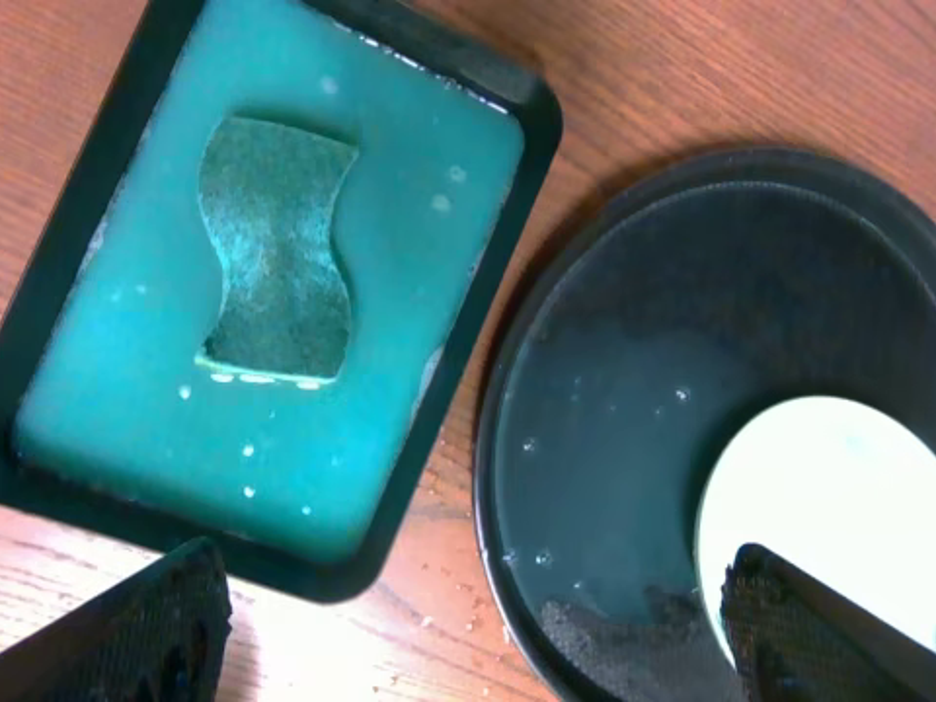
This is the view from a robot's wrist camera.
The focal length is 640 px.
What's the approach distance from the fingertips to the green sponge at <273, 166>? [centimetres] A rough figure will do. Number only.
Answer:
22
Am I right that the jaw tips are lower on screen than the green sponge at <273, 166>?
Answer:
yes
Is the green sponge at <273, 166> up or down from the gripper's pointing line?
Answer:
up
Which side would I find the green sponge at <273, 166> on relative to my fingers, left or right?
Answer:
left
